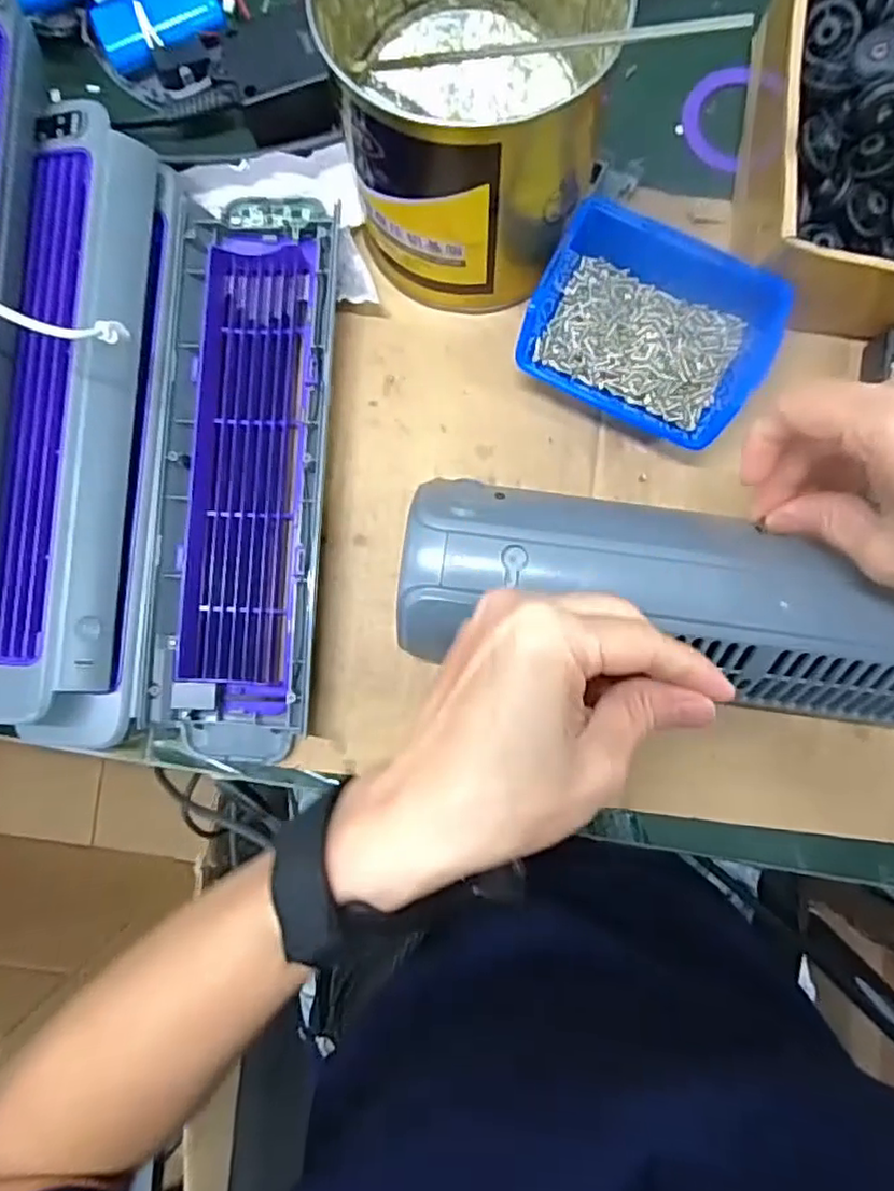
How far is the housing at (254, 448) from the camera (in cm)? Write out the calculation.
Opposite edges: (265, 200), (224, 761)
Real size ~ 28.7 cm
Apparent size = sqrt((265 - 224)**2 + (761 - 200)**2) = 562 px
Focal length ~ 700 px
Depth = focal length * real size / apparent size = 700 * 28.7 / 562 = 35.7 cm
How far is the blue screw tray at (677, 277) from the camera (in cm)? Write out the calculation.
Opposite edges: (541, 277), (764, 380)
Real size ~ 12.2 cm
Apparent size = sqrt((764 - 541)**2 + (380 - 277)**2) = 246 px
Depth = focal length * real size / apparent size = 700 * 12.2 / 246 = 34.7 cm
